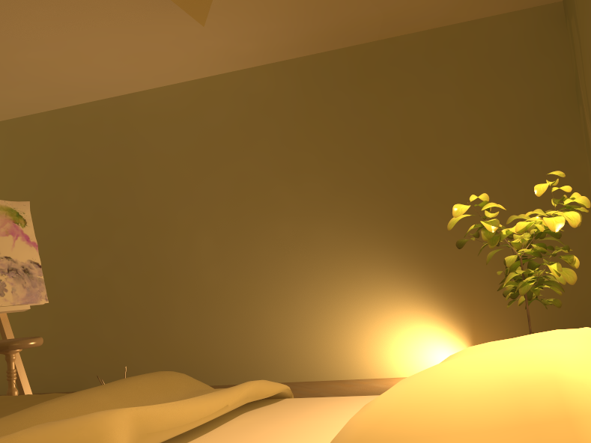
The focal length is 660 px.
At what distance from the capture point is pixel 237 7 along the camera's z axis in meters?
4.00

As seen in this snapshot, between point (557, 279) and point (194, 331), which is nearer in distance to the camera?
point (557, 279)

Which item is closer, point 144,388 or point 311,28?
point 144,388

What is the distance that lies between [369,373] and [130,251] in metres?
2.14

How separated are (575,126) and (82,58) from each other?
3353 millimetres

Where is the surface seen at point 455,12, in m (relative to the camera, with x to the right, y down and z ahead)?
(1.07, -1.39, 4.43)

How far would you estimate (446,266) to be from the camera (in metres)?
4.56

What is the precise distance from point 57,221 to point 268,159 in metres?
1.97

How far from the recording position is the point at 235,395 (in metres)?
1.67

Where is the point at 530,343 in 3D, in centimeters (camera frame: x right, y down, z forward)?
(43, 23, 124)

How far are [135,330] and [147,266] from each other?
1.70ft

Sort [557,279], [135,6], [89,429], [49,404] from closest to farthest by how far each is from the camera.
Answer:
[89,429] < [49,404] < [557,279] < [135,6]

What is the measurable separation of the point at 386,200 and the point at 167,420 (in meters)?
3.52

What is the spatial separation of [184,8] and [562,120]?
2564 mm

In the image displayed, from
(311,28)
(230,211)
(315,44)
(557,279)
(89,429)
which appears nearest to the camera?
(89,429)

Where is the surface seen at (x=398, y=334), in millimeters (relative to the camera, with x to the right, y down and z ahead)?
(712, 788, 4642)

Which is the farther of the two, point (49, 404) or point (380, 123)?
point (380, 123)

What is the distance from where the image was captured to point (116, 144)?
5.47 m

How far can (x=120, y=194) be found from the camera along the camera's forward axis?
17.8 ft

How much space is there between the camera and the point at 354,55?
4.85m

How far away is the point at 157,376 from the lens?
6.37ft

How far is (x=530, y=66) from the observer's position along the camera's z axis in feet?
14.6

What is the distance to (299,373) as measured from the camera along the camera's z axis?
15.9 feet
